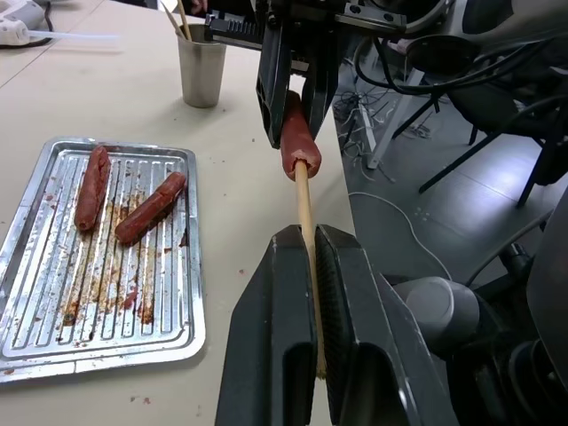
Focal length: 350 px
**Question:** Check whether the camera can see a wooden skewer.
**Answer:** Yes

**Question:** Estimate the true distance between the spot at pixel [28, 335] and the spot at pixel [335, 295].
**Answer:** 23.2cm

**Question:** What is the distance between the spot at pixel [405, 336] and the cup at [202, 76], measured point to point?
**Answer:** 42.6cm

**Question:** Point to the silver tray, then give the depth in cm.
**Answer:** [54, 293], 24.0cm

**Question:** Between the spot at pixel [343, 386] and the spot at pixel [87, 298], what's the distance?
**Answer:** 23.6cm

